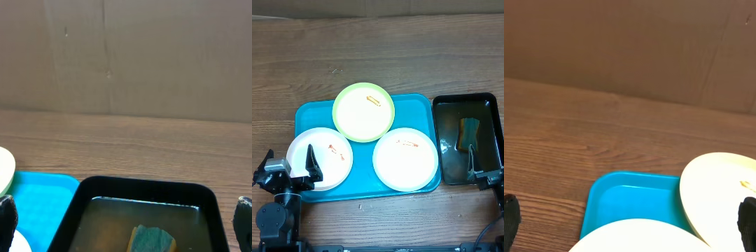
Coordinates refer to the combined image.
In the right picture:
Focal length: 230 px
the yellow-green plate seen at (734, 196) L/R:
right
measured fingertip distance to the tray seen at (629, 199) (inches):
9
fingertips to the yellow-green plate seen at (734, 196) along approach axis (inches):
7
